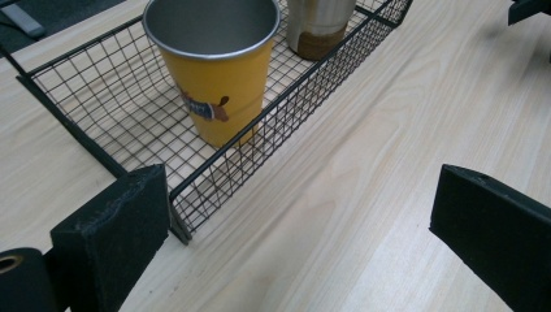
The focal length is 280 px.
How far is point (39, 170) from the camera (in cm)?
23.8
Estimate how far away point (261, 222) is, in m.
0.227
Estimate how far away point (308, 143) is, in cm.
26.9
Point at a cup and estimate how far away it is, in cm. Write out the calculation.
Location: (319, 16)
Opposite edges: (287, 30), (345, 30)
Span in the image = 345 - 287 = 58 px
Real span ~ 6.2 cm
Depth = focal length * real span / span in the image = 280 * 6.2 / 58 = 29.9 cm
